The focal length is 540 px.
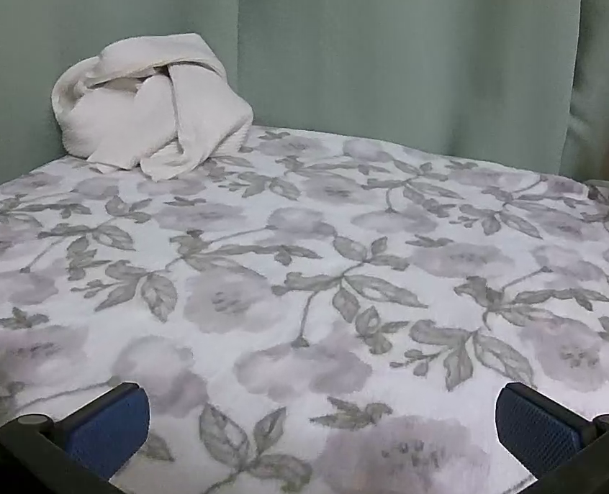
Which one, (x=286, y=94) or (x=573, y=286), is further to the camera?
(x=286, y=94)

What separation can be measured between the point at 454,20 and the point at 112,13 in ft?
1.345

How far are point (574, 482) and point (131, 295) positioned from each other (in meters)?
0.305

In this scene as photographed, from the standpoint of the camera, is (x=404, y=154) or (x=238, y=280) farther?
(x=404, y=154)

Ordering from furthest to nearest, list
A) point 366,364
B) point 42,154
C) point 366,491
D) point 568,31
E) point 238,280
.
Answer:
point 42,154, point 568,31, point 238,280, point 366,364, point 366,491

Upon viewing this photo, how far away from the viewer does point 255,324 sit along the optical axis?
30.4 centimetres

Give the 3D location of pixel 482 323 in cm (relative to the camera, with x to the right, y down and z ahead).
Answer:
(10.5, 4.5, 30.3)

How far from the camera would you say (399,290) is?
33.9 cm

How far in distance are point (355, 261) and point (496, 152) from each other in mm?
282

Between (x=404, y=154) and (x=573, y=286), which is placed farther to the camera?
(x=404, y=154)

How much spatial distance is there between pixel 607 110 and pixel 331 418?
0.465 m

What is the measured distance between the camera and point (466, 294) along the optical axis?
0.334m

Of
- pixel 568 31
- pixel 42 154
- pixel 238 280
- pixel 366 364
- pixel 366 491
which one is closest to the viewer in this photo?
pixel 366 491

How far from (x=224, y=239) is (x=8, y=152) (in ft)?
1.235

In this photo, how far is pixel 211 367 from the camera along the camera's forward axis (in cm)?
26.7

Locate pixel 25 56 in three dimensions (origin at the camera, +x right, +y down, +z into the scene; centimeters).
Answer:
(-34.1, -23.3, 56.2)

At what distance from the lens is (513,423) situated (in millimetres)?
114

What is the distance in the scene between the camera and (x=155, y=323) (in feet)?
0.995

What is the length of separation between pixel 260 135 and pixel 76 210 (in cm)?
25.8

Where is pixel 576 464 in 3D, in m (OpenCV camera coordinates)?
(0.041, 0.033, 0.070)

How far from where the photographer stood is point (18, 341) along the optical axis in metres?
0.281

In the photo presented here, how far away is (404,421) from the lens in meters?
0.230

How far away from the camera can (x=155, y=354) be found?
0.275m
